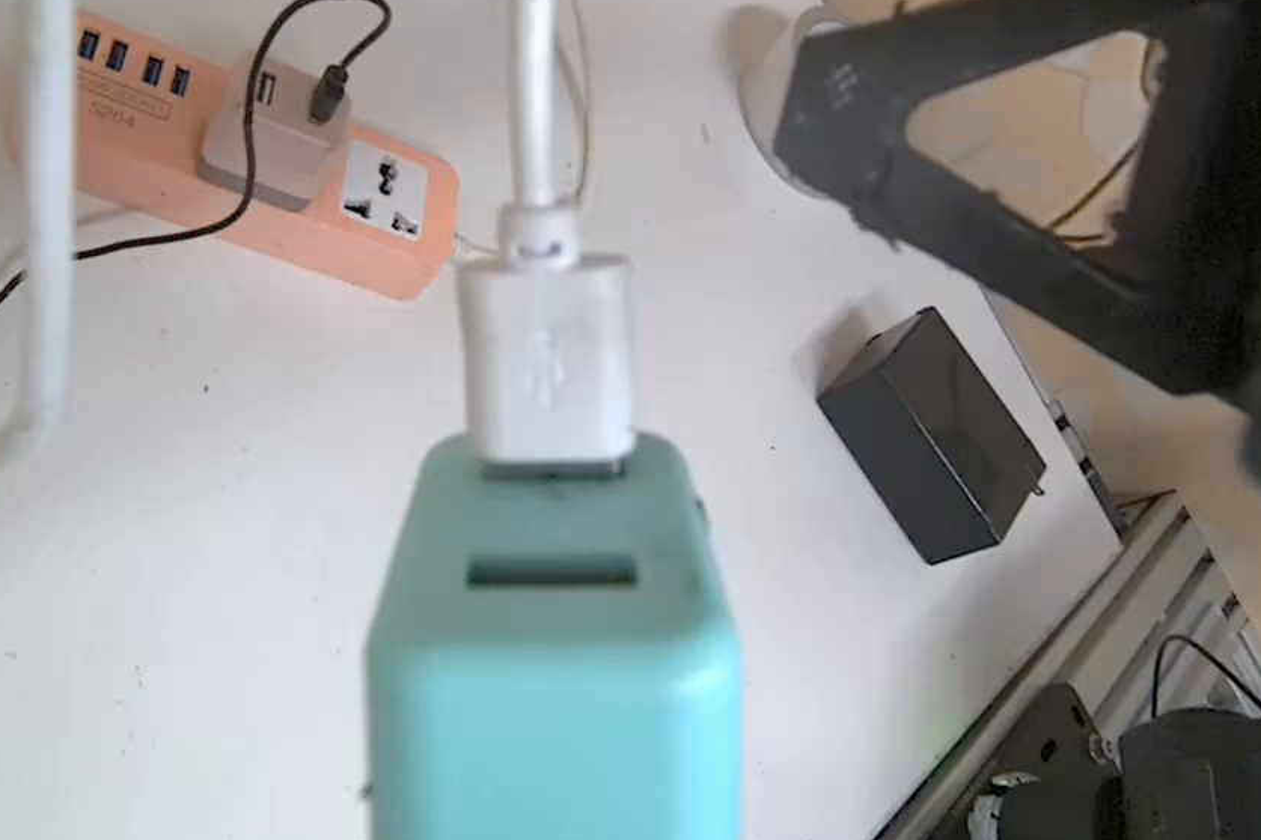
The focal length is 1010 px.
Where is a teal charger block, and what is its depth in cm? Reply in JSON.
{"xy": [555, 765], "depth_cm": 7.1}
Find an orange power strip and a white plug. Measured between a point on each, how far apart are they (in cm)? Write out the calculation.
Orange power strip: at (142, 137), depth ≈ 34.8 cm
White plug: at (547, 359), depth ≈ 9.0 cm
Offset in the image plane ≈ 15.6 cm
Depth offset = 34.8 - 9.0 = 25.8 cm
Distance = sqrt(offset in the image plane^2 + depth offset^2) = sqrt(15.6^2 + 25.8^2) = 30.1 cm
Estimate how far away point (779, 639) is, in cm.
45.1
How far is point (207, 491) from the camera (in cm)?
34.5
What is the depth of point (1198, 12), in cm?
14.0
